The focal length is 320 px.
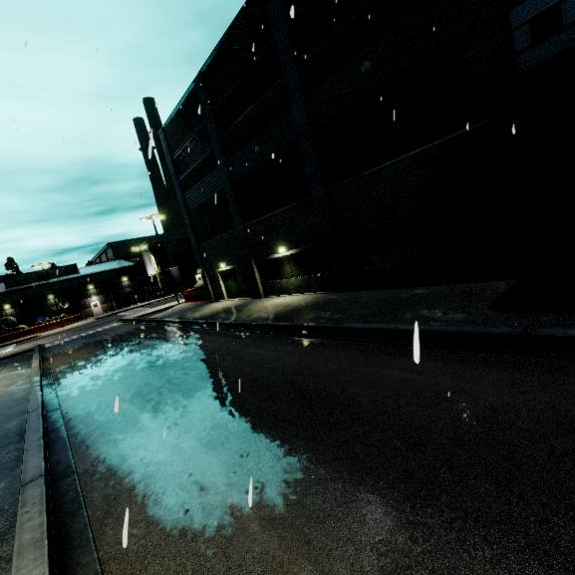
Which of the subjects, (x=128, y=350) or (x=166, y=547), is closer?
(x=166, y=547)

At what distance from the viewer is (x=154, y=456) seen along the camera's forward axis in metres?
5.59

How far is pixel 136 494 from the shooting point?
184 inches

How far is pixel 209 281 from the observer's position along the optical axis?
28.7 m

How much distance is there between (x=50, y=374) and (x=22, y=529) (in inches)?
539

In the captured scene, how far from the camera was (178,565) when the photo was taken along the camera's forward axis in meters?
3.32

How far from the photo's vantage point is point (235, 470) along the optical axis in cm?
461

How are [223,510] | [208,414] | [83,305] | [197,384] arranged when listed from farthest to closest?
[83,305] → [197,384] → [208,414] → [223,510]

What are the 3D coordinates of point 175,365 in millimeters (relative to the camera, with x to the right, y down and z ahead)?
(-3917, 2772, 11282)

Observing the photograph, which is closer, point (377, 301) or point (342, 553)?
point (342, 553)

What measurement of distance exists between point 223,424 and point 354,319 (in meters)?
6.78

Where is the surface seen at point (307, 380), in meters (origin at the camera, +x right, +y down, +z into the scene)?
(0.45, 2.10, 7.08)

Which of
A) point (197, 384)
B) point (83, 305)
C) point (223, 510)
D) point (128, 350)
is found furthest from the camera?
point (83, 305)

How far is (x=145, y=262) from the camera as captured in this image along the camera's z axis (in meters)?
65.0

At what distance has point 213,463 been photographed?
16.2ft

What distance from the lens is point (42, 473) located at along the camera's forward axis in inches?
215

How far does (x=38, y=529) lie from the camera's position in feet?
13.3

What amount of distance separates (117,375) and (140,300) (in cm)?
5780

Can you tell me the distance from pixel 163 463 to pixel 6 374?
65.3ft

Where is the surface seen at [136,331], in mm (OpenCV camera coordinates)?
(-10987, 3264, 23457)

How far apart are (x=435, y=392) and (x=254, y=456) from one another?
3.13 metres

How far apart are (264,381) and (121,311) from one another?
50.5 meters
